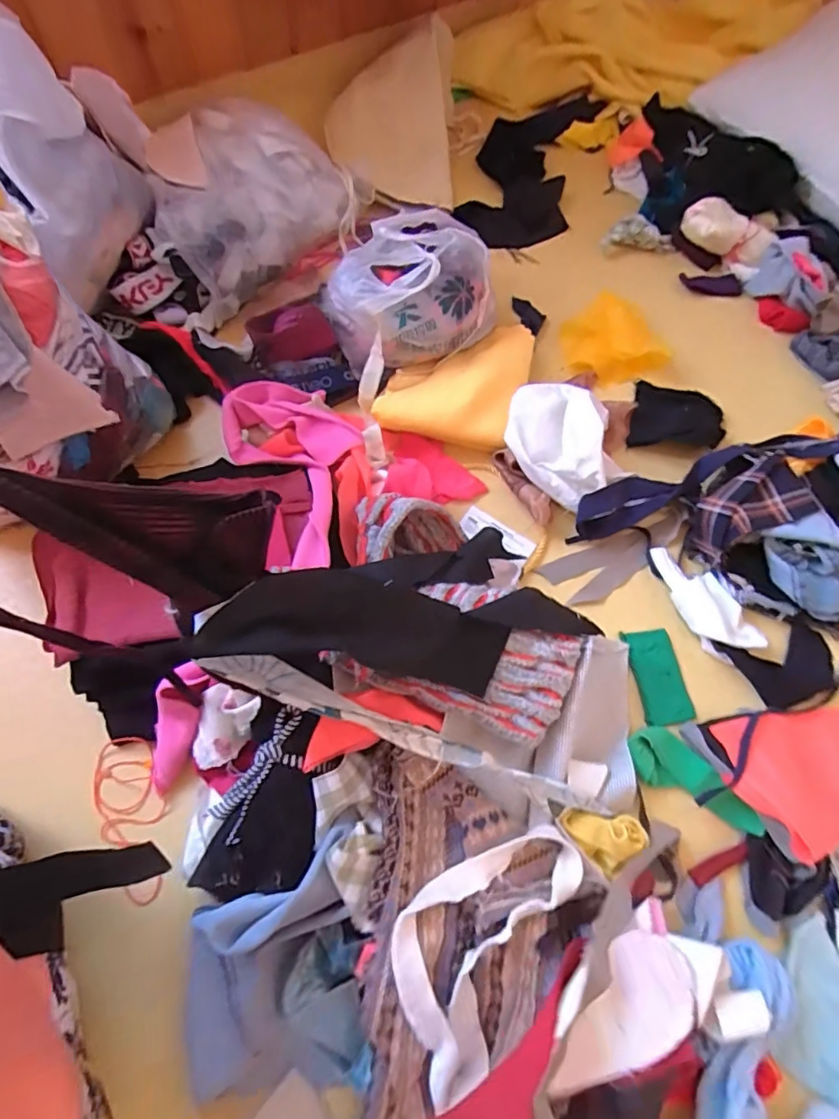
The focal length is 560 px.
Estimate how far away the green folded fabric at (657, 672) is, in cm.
61.6
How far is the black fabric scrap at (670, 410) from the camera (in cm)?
76.4
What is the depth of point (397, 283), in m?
0.679
